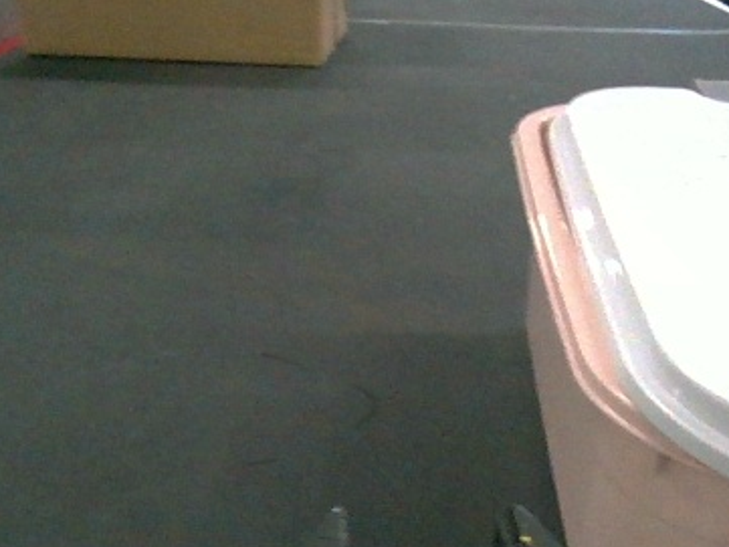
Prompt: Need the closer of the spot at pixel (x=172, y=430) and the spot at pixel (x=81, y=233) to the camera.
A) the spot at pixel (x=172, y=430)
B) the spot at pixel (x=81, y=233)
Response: A) the spot at pixel (x=172, y=430)

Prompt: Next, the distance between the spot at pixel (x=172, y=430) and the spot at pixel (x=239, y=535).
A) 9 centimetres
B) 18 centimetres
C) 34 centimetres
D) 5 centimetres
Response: A) 9 centimetres

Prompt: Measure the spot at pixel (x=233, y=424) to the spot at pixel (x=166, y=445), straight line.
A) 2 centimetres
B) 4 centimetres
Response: B) 4 centimetres

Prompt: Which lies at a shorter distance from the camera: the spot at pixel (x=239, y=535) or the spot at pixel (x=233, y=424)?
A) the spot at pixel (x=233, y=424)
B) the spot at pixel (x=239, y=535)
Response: B) the spot at pixel (x=239, y=535)

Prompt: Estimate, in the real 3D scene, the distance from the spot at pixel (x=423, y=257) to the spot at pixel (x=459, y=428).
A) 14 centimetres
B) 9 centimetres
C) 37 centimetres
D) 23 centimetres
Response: D) 23 centimetres

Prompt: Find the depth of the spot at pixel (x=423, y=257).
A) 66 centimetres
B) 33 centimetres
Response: A) 66 centimetres

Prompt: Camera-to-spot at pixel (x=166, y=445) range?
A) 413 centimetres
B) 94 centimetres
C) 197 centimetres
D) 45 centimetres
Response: D) 45 centimetres

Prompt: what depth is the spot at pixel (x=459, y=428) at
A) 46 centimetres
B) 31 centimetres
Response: A) 46 centimetres

